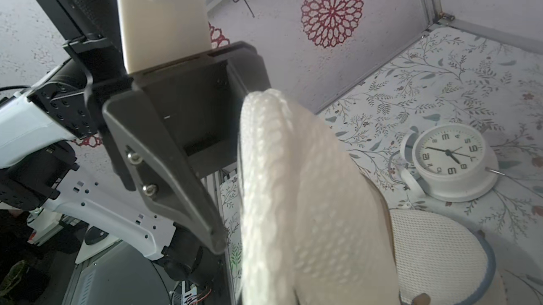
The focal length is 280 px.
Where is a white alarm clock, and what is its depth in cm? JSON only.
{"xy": [454, 160], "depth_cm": 43.4}
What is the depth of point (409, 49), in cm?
72.9
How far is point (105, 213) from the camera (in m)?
0.46
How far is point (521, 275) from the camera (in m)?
0.34
